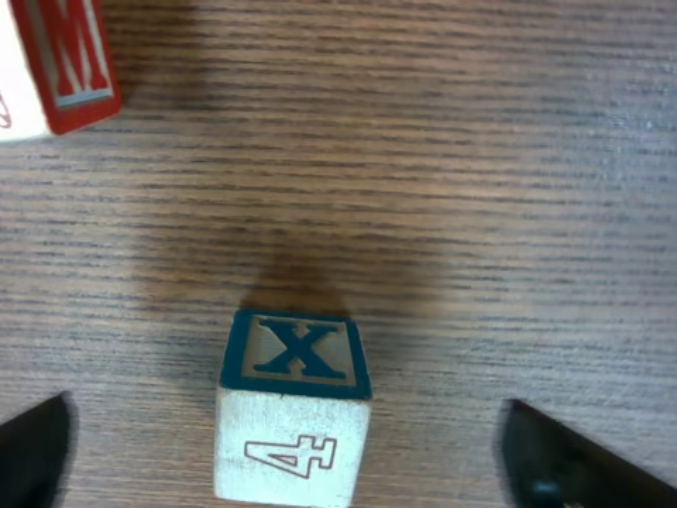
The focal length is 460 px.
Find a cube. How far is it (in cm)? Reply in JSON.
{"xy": [295, 387], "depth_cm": 8.7}
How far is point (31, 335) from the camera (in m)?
0.117
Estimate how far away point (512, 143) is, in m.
0.094
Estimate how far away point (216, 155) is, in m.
0.097
